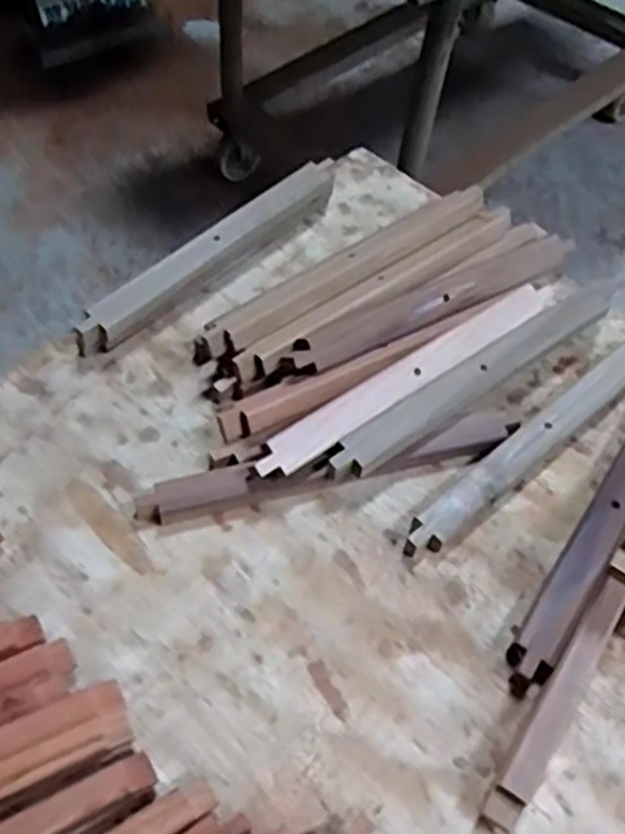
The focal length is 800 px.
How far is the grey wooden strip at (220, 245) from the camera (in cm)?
73.6
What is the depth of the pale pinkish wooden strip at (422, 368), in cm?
64.7
